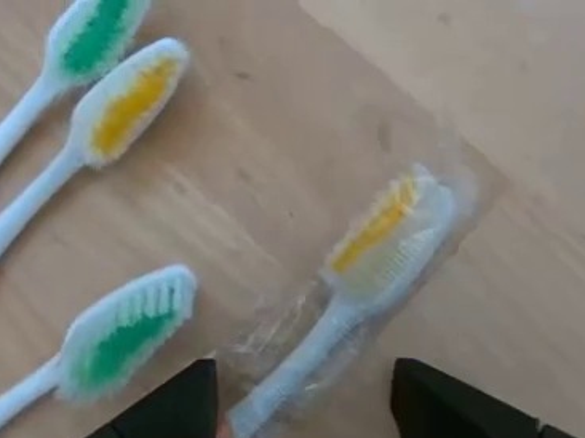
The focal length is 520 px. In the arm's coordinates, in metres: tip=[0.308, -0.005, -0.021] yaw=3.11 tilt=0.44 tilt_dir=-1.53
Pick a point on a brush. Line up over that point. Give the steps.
Brush: at (379, 258)
Spot straight below the gripper: (306, 378)
Offset right in the picture ≈ 0.013 m
Offset up in the picture ≈ 0.023 m
Picture right, in the arm's axes = (cos(yaw), sin(yaw)) = (cos(3.11), sin(3.11)) = (-1.000, 0.032)
Picture up, in the arm's axes = (-sin(yaw), cos(yaw)) = (-0.032, -1.000)
Move = offset right · picture right + offset up · picture up = 0.013 · (-1.000, 0.032) + 0.023 · (-0.032, -1.000) = (-0.014, -0.023) m
New position = tip + move = (0.308, -0.005) + (-0.014, -0.023) = (0.294, -0.028) m
Length of the move = √((-0.014)² + (-0.023)²) = 0.027 m
Already lined up (within 0.02 m)? 0.027 ≥ 0.02, so no
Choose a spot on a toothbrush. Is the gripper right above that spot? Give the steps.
Toothbrush: at (120, 104)
Spot straight below the gripper: (306, 378)
Offset right in the picture ≈ -0.035 m
Offset up in the picture ≈ 0.051 m
Picture right, in the arm's axes = (cos(yaw), sin(yaw)) = (cos(3.11), sin(3.11)) = (-1.000, 0.032)
Picture up, in the arm's axes = (-sin(yaw), cos(yaw)) = (-0.032, -1.000)
Move = offset right · picture right + offset up · picture up = -0.035 · (-1.000, 0.032) + 0.051 · (-0.032, -1.000) = (0.033, -0.052) m
New position = tip + move = (0.308, -0.005) + (0.033, -0.052) = (0.341, -0.057) m
Length of the move = √(0.033² + (-0.052)²) = 0.062 m
Lined up (within 0.02 m)? 0.062 ≥ 0.02, so no
